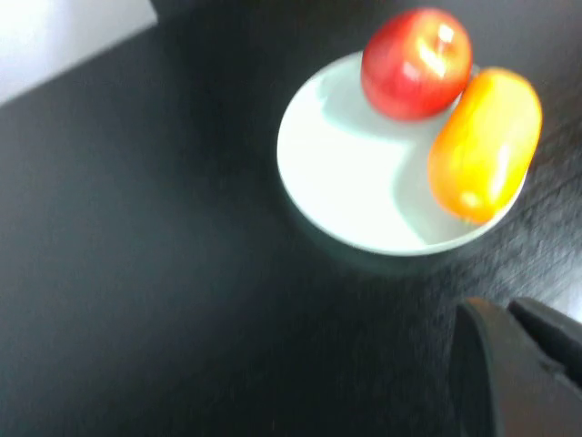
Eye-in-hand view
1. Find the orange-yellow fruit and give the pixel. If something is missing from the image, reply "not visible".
[486, 142]
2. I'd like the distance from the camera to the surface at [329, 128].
44.7 centimeters
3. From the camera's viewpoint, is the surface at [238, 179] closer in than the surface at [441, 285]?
no
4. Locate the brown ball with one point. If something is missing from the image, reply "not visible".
not visible
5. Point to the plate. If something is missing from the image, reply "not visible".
[356, 191]
